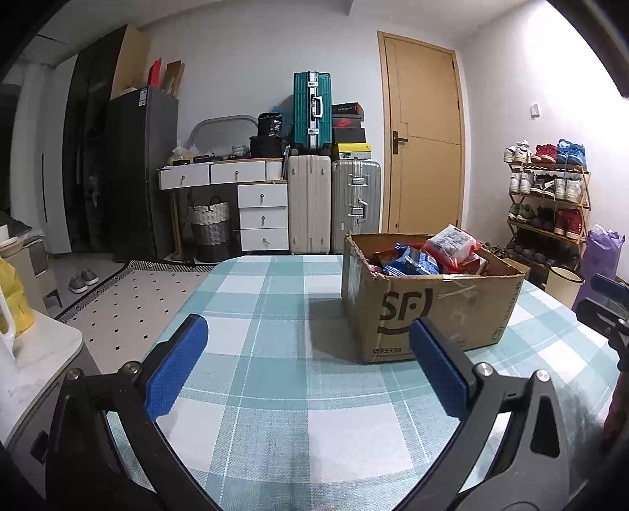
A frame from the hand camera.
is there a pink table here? no
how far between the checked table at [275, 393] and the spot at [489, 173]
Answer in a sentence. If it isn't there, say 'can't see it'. Measured point to point, the checked table at [275, 393] and the spot at [489, 173] are 272.6 centimetres apart.
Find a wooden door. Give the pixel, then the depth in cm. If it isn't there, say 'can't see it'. [425, 134], 209.7 centimetres
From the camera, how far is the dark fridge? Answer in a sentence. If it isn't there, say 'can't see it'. The depth at the dark fridge is 147.2 centimetres.
